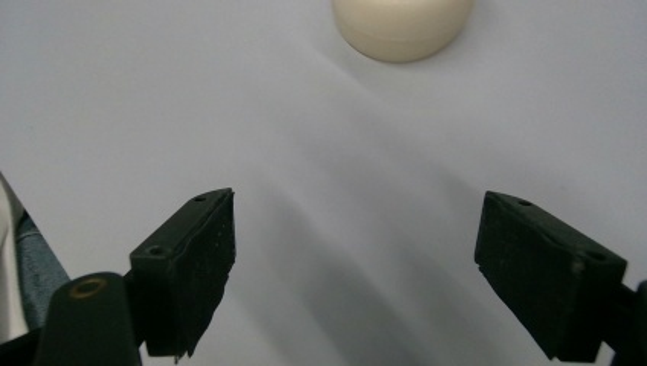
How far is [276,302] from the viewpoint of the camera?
0.126 m

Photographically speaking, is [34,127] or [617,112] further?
[34,127]

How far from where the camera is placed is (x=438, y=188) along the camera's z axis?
13.5 cm

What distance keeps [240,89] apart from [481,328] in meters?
0.144

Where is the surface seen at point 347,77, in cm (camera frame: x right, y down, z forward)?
(1.2, -5.1, 15.8)

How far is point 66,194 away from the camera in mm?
151

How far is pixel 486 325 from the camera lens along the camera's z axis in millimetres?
116

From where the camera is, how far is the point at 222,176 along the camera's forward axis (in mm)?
146

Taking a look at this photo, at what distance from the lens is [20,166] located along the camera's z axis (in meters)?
0.159

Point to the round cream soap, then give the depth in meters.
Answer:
[403, 26], 0.138 meters

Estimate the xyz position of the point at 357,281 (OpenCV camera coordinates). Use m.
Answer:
(0.014, 0.037, 0.125)

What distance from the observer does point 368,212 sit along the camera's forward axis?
0.134m

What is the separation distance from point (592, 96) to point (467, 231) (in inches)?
3.32

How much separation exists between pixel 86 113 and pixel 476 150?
7.38 inches

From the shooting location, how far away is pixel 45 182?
0.154 meters

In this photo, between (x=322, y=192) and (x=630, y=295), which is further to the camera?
(x=322, y=192)

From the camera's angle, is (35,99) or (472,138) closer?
(472,138)

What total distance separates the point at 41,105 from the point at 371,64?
170mm
